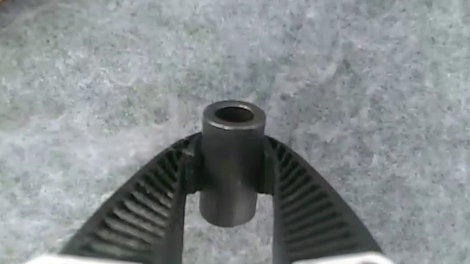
Figure out the length of the black sleeve.
4.0 centimeters

Depth estimate for the black sleeve, please.
11.3 centimeters

the black sleeve how wide
1.9 centimeters

